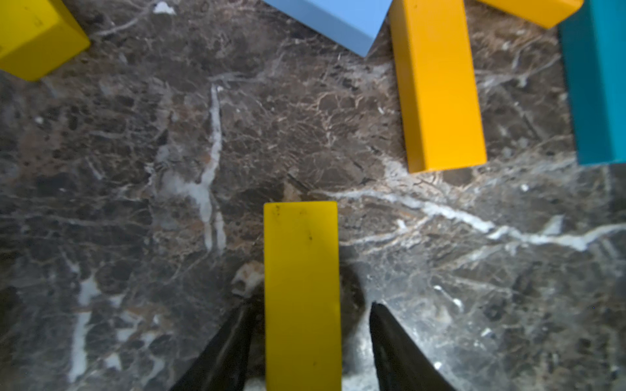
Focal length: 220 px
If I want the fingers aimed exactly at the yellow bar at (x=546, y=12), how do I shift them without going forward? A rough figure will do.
right 121 millimeters and up 113 millimeters
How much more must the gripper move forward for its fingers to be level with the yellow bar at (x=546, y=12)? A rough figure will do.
around 74 millimeters
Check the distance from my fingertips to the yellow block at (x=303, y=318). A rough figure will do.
around 8 millimeters
